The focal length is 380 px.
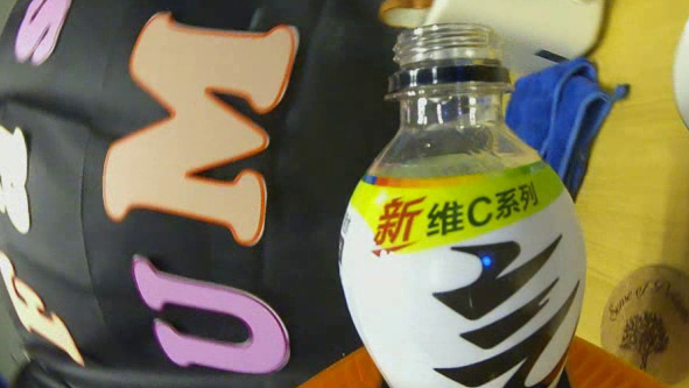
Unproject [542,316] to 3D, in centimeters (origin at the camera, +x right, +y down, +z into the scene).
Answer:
(3.7, 2.9, 6.3)

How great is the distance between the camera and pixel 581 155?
0.200 meters

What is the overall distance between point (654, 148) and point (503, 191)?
0.481ft

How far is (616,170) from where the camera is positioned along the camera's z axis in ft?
0.557

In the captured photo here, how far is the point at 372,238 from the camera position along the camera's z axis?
0.074m

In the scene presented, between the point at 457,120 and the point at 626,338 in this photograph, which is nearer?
the point at 457,120

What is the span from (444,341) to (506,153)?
0.151 feet

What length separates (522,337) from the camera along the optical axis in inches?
2.52

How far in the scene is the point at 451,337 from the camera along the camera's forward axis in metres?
0.067

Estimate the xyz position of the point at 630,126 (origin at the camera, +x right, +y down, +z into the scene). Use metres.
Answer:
(0.156, -0.043, 0.160)

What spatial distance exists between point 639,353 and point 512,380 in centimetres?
12.4

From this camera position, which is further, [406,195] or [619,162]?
[619,162]

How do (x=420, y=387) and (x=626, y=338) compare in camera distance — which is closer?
(x=420, y=387)

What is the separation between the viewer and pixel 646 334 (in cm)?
12.3

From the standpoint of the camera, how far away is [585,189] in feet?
0.652

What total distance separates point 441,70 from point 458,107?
10 millimetres

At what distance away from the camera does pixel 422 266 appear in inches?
2.66

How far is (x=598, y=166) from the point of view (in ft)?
0.614

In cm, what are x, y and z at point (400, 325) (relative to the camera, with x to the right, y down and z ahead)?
(1.0, 3.1, 7.3)

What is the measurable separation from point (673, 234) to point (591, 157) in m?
0.092

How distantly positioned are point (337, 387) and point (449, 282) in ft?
0.202
